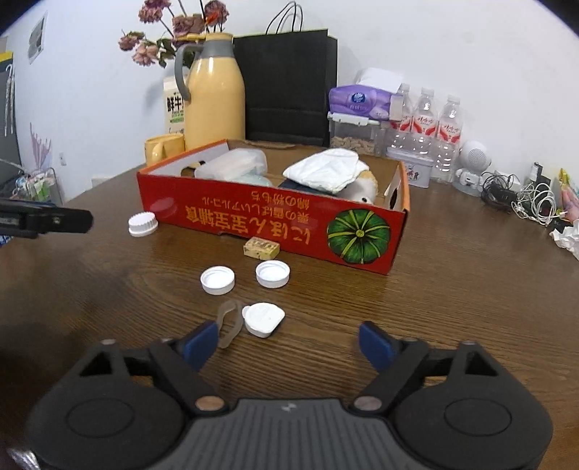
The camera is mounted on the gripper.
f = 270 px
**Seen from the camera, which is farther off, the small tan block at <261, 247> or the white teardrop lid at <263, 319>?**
small tan block

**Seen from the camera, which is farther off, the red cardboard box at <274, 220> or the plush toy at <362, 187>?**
plush toy

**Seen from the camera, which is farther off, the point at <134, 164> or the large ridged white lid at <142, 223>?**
point at <134, 164>

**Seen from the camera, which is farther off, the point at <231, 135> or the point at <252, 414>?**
point at <231, 135>

